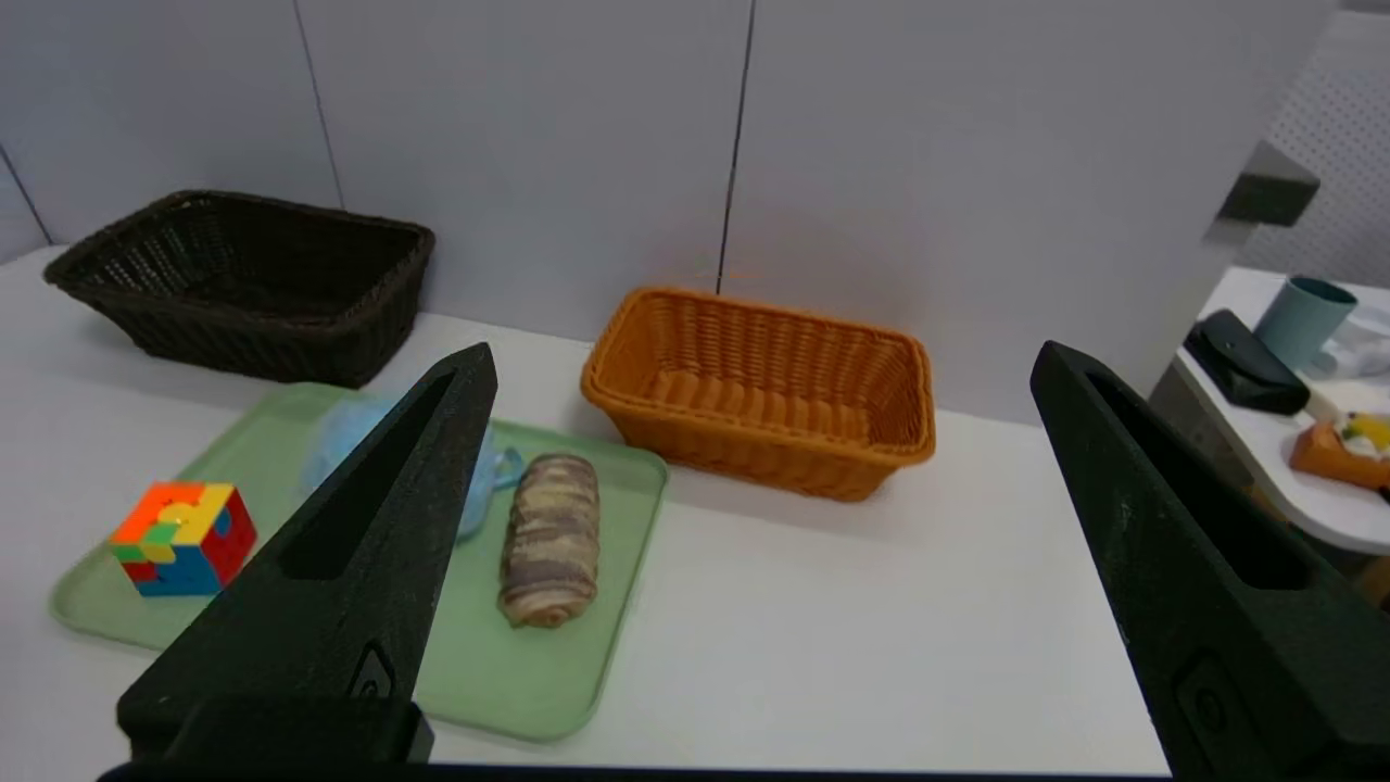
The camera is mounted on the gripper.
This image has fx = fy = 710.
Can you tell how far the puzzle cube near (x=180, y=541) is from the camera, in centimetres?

45.0 cm

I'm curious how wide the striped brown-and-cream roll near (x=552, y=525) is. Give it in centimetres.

6.6 cm

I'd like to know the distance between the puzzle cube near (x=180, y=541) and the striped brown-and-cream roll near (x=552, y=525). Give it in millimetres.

235 mm

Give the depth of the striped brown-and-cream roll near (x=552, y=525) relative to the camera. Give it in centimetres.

50.8 cm

